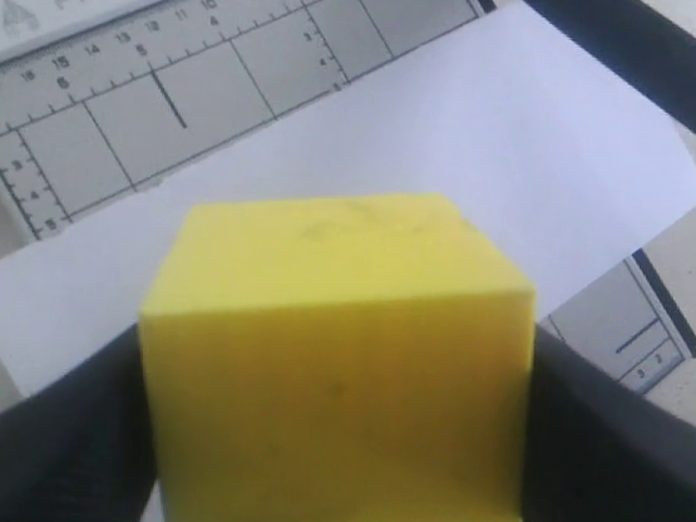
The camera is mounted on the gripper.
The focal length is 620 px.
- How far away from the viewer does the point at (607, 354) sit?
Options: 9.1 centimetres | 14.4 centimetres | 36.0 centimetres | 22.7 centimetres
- 22.7 centimetres
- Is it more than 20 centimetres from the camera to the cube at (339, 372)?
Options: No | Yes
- No
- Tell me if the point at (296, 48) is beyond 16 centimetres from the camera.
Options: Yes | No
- Yes
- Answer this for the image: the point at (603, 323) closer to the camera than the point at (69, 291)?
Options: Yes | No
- No
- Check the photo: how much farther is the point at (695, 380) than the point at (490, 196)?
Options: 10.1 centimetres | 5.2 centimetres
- 5.2 centimetres
